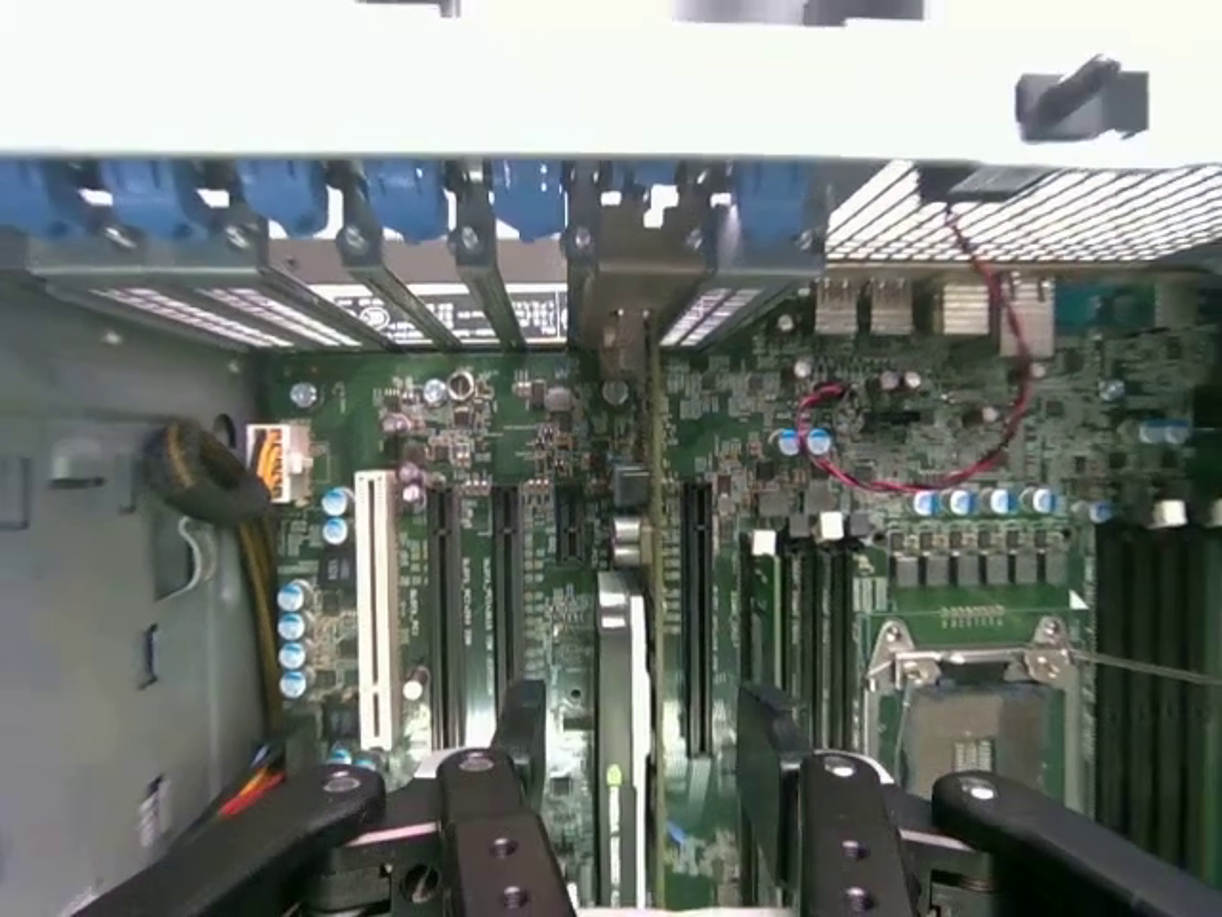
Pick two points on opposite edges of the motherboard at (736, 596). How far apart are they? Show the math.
True span ~ 27.2 cm
Edges: (279, 629), (1098, 571)
Span in the image = sqrt((1098 - 279)**2 + (629 - 571)**2) = 821 px
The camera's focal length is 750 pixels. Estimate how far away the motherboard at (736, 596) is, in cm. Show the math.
Depth = focal length * true span / span in the image = 750 * 27.2 / 821 = 24.8 cm
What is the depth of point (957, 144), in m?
0.10
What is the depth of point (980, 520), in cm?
25.3
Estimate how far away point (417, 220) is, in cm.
12.6
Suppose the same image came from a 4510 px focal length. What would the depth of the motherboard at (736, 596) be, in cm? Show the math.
Depth = focal length * true span / span in the image = 4510 * 27.2 / 821 = 149.4 cm
